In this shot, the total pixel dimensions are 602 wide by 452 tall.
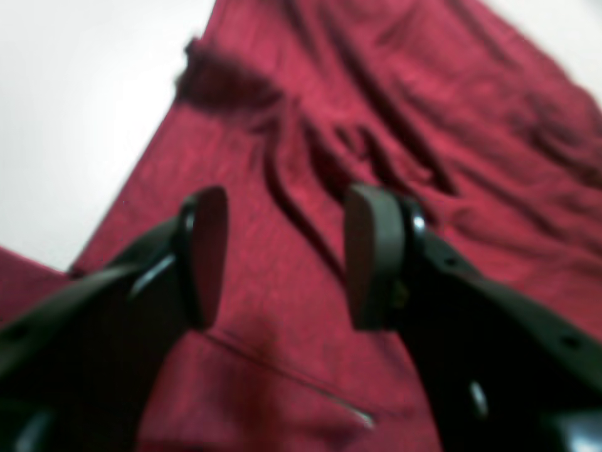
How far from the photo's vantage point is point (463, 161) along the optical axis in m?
0.263

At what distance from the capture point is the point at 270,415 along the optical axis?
0.534 feet

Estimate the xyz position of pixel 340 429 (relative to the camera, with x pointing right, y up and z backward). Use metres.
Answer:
(0.020, -0.105, -0.175)

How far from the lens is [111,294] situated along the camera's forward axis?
66 mm

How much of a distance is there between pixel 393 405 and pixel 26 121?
234mm

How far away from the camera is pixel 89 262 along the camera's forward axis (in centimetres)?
14.5

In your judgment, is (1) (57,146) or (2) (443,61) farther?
(2) (443,61)

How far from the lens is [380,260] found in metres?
0.087

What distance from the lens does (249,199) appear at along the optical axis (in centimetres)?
18.3

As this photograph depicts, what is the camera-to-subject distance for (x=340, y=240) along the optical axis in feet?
0.652

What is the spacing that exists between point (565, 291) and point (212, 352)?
273mm

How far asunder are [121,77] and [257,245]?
0.111 metres

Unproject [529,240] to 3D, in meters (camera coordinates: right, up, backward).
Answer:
(0.178, -0.011, -0.271)

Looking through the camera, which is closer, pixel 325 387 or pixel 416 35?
pixel 325 387

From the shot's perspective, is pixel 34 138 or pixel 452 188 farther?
pixel 452 188

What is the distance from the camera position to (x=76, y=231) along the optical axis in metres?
0.147

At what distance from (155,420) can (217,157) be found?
0.128m

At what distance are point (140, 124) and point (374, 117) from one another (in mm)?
147

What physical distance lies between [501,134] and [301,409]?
26.6 centimetres

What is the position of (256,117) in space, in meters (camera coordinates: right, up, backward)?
(-0.026, 0.062, -0.195)

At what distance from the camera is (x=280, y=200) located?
19.0 cm
